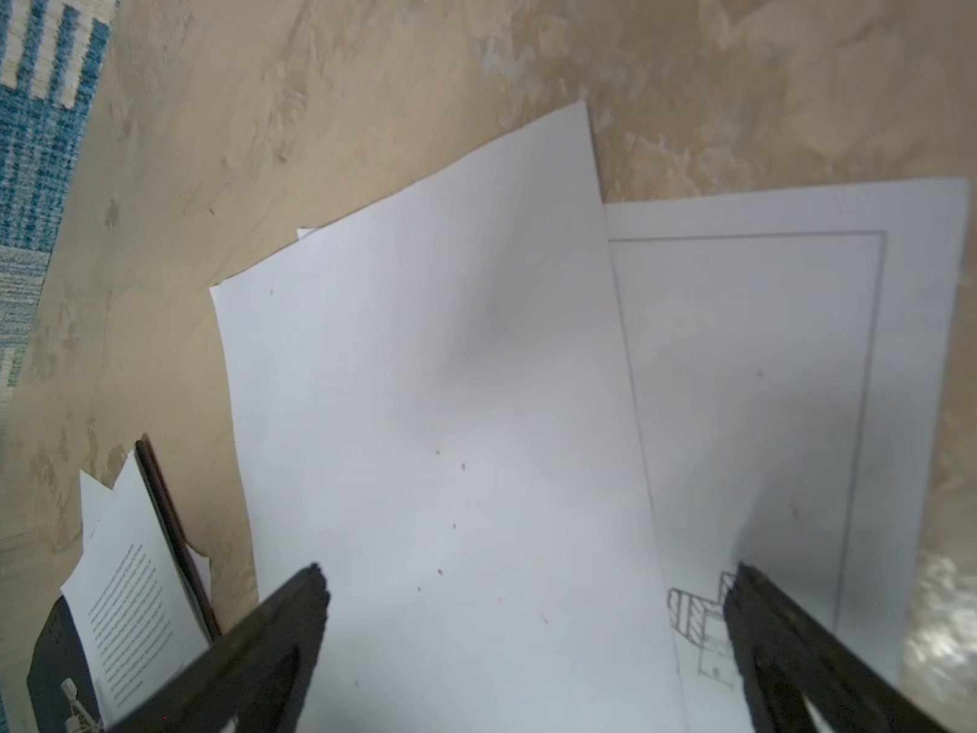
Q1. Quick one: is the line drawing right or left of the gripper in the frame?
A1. right

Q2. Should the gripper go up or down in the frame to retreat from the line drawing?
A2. down

